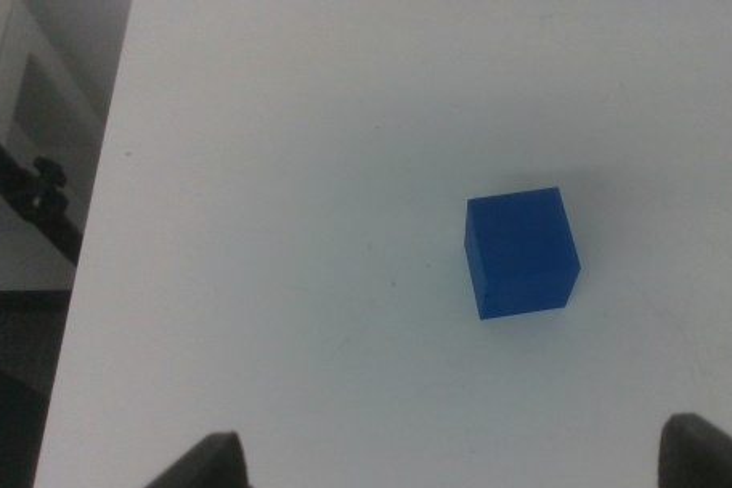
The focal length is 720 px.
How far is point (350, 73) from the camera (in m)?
0.486
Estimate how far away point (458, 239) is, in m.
0.430
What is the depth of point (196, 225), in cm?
43.6
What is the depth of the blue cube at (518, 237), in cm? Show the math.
Actual size ≈ 6.6 cm
Opposite edges: (512, 192), (530, 311)
Size in the image = √((530 - 512)² + (311 - 192)²) = 120 px
Depth = focal length · actual size / size in the image = 720 · 6.6 / 120 = 39.6 cm
